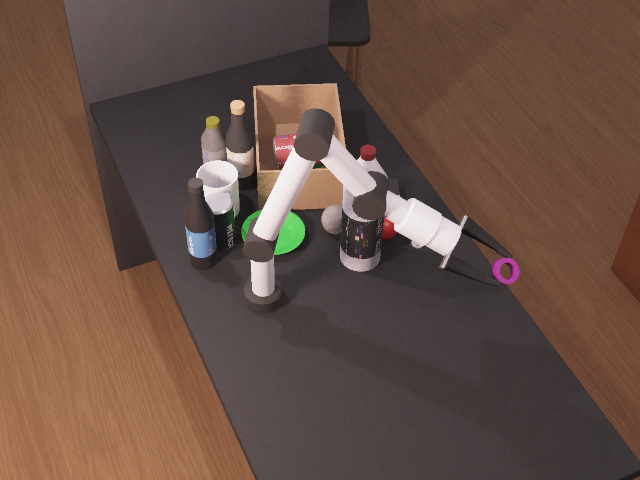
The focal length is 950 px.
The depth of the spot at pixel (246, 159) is two hundred twelve centimetres.
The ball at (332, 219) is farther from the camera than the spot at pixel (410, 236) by thirty-two centimetres.
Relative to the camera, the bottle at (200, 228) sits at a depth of one hundred ninety-three centimetres.
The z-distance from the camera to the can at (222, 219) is one hundred ninety-nine centimetres.
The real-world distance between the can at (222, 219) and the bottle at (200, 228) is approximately seven centimetres.
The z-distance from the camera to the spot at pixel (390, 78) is three hundred fifty-two centimetres.
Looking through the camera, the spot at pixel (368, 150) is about one hundred eighty-three centimetres away.
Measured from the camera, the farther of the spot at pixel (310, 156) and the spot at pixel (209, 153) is the spot at pixel (209, 153).
